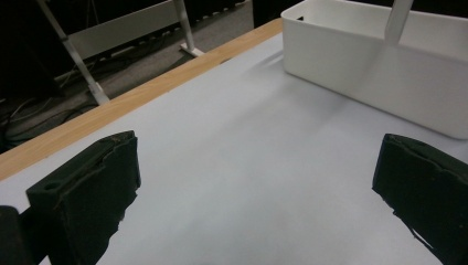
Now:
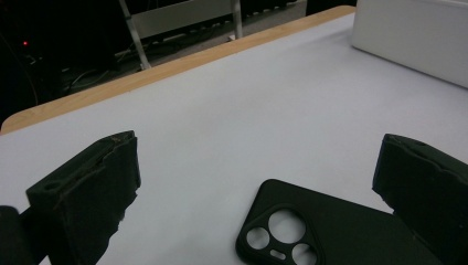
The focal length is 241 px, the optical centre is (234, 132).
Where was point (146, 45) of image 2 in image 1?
[92, 63]
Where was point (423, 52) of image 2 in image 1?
[351, 80]
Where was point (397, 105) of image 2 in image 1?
[332, 142]
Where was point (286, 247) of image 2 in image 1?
out of view
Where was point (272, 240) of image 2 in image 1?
out of view
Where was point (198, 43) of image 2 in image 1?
[149, 55]
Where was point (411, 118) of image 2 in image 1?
[345, 158]
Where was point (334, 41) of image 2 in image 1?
[270, 66]
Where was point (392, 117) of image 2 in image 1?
[327, 159]
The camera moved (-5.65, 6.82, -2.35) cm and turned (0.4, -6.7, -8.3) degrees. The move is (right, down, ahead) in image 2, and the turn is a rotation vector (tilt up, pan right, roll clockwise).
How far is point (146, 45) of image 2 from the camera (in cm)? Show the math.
Same point in image 1: (92, 63)
Lens distortion: small
With the camera's turn undone = (92, 63) rotated by (-0.4, 6.7, 8.3) degrees = (138, 52)
Disparity in x = 138 - 146 = -8 px, too small to triangulate
Depth ~ 201.9 cm
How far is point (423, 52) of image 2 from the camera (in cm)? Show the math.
Same point in image 1: (351, 80)
Lens distortion: small
With the camera's turn undone = (351, 80) rotated by (-0.4, 6.7, 8.3) degrees = (395, 99)
Disparity in y = 99 - 52 = 47 px
Pixels from centre = 99 - 132 = -33 px
Depth = (focal length * move down - pixels from centre * move ahead) / disparity = (241 * 6.82 - (-33) * (-2.35)) / 47 = (1643.62 - 77.55) / 47 = 1566.07 / 47 = 33.3 cm
